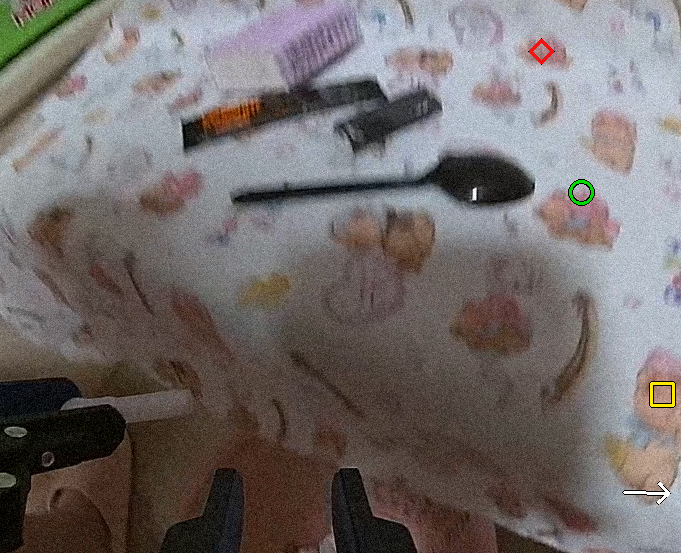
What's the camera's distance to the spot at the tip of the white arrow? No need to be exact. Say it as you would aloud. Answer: four inches
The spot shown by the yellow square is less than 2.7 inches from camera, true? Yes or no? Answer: no
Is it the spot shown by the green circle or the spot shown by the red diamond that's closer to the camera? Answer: the spot shown by the green circle
